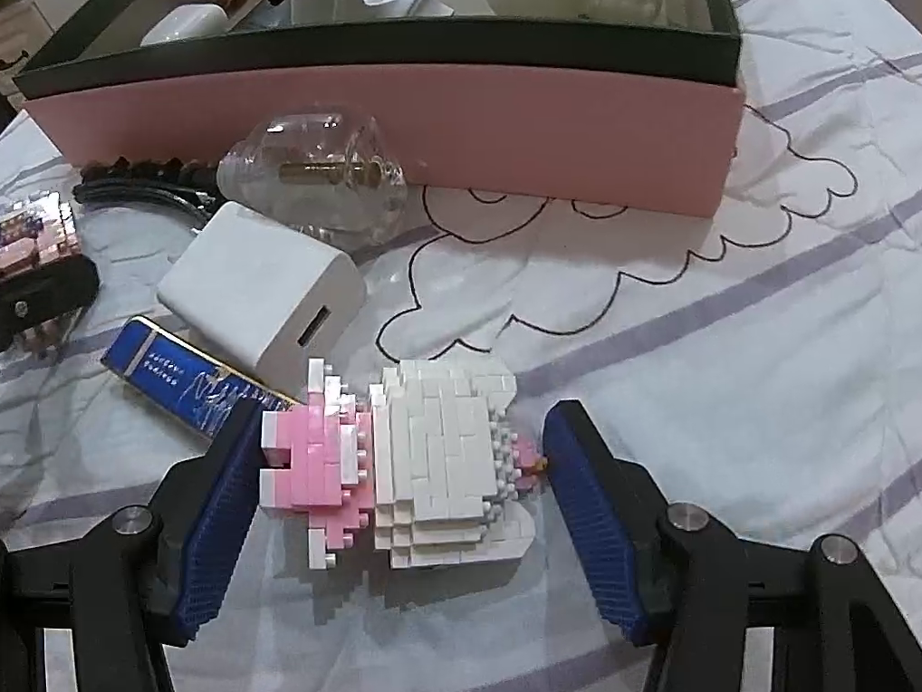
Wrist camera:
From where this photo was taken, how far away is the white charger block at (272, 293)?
14.1 cm

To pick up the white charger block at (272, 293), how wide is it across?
3.8 cm

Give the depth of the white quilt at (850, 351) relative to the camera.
10.9 cm

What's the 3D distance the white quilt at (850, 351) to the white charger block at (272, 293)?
15.4 cm

